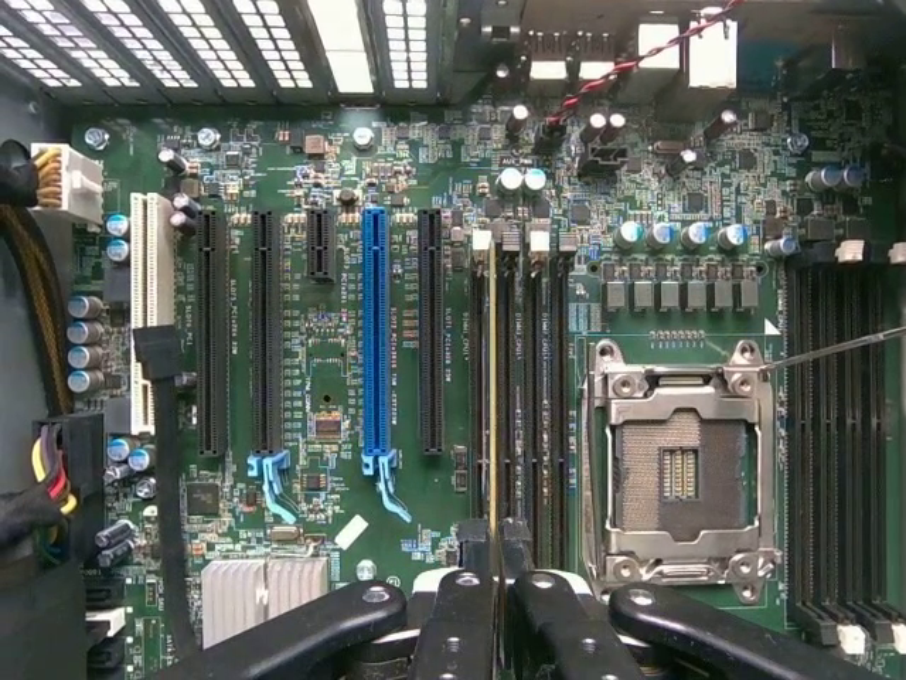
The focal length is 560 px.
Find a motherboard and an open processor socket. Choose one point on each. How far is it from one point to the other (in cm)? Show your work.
Motherboard: at (339, 327), depth ~ 21.4 cm
Open processor socket: at (680, 475), depth ~ 21.6 cm
Difference across the image ~ 14.4 cm
Depth difference = 21.6 - 21.4 = 0.2 cm
Straight-line distance = sqrt(difference across the image**2 + depth difference**2) = sqrt(14.4**2 + 0.2**2) = 14.4 cm
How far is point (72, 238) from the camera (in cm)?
21.0
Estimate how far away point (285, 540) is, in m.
0.213
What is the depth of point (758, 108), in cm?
22.1
